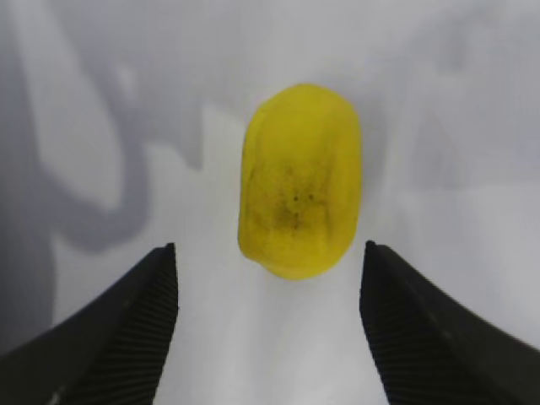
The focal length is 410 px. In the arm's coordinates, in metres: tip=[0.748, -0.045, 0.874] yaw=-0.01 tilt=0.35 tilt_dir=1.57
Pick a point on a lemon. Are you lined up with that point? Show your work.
Lemon: pixel (301, 180)
Going straight down, the gripper lands at: (267, 260)
Gap right in the image ≈ 0.011 m
Gap up in the image ≈ 0.026 m
Image right, in the arm's axes = (cos(yaw), sin(yaw)) = (cos(-0.01), sin(-0.01)) = (1.000, -0.010)
Image up, in the arm's axes = (-sin(yaw), cos(yaw)) = (0.010, 1.000)
Move = gap right × image right + gap up × image up = 0.011 × (1.000, -0.010) + 0.026 × (0.010, 1.000) = (0.011, 0.026) m
New position = tip + move = (0.748, -0.045) + (0.011, 0.026) = (0.759, -0.019) m
Length of the move = √(0.011² + 0.026²) = 0.028 m
Lined up (within 0.02 m)? 0.028 ≥ 0.02, so no
